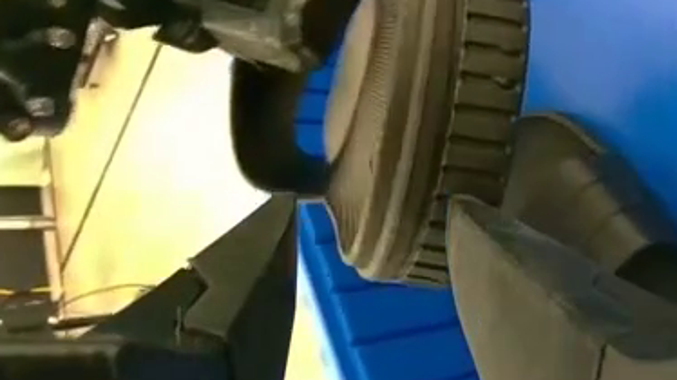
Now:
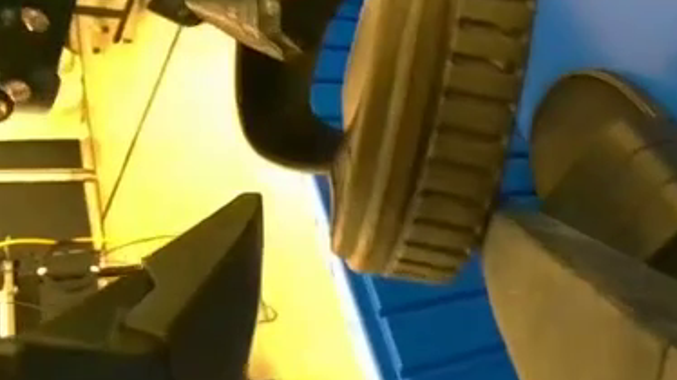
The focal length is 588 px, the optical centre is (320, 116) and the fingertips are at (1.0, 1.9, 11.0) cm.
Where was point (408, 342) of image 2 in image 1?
[379, 373]
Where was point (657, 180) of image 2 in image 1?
[607, 210]
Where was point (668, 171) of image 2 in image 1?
[617, 202]
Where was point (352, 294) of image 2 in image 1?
[323, 323]
